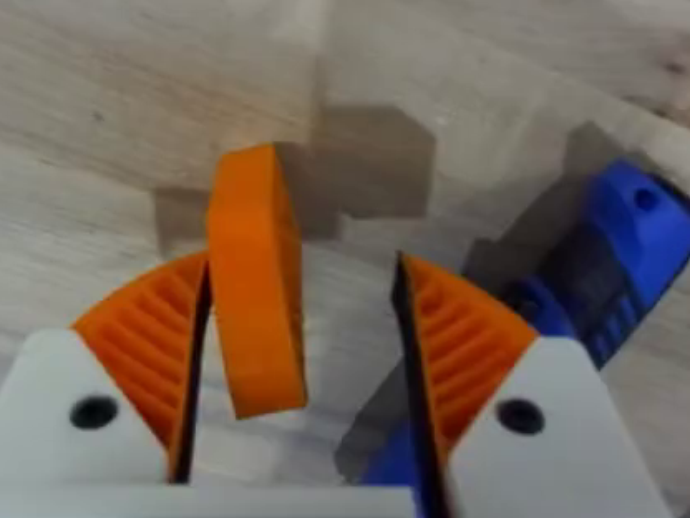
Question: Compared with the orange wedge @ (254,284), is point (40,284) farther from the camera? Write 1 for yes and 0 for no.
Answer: 1

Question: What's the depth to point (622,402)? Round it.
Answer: 31 centimeters.

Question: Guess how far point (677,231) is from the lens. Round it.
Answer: 21 centimeters.

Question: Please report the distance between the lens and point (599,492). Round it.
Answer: 11 centimeters.

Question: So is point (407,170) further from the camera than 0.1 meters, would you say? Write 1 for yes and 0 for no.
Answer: 1

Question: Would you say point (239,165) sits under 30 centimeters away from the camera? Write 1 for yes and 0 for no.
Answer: 1

